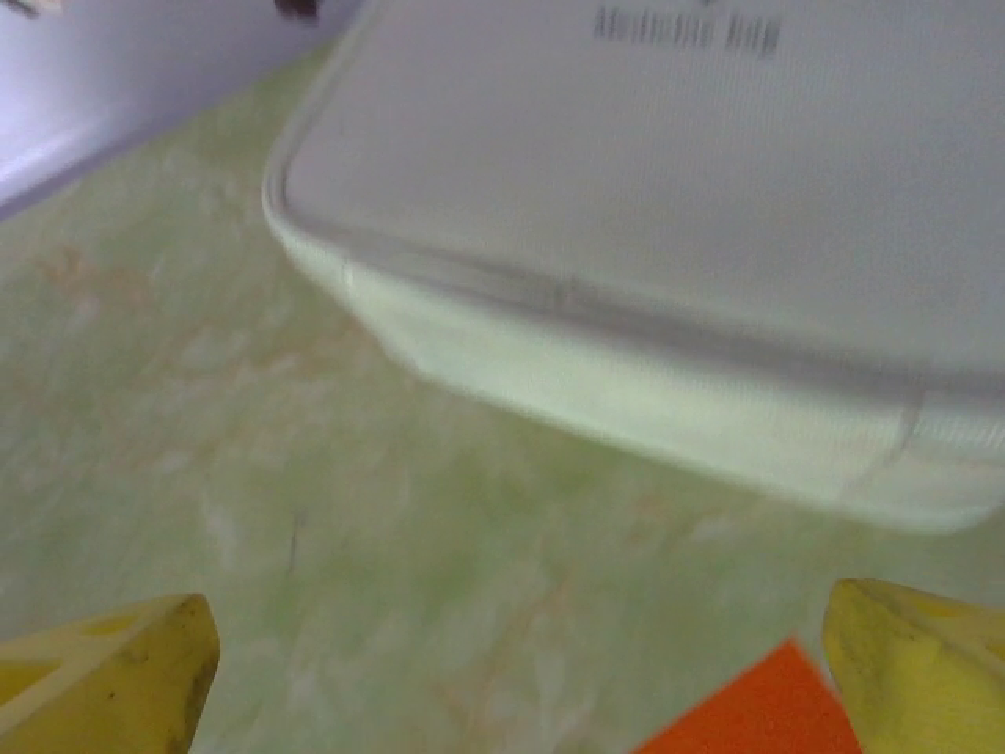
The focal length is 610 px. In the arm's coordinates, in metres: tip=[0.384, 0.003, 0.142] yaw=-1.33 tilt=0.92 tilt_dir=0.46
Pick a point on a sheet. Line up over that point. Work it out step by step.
Sheet: at (746, 720)
Going straight down, the gripper lands at: (627, 649)
Error right in the picture ≈ 0.035 m
Error up in the picture ≈ -0.022 m
Picture right, in the arm's axes = (cos(yaw), sin(yaw)) = (cos(-1.33), sin(-1.33)) = (0.238, -0.971)
Picture up, in the arm's axes = (-sin(yaw), cos(yaw)) = (0.971, 0.238)
Move = error right * picture right + error up * picture up = 0.035 * (0.238, -0.971) + (-0.022) * (0.971, 0.238) = (-0.013, -0.039) m
Goal = tip + move = (0.384, 0.003) + (-0.013, -0.039) = (0.371, -0.036) m
Distance to move = sqrt((-0.013)^2 + (-0.039)^2) = 0.041 m
Already lined up (within 0.02 m)? 0.041 >= 0.02, so no
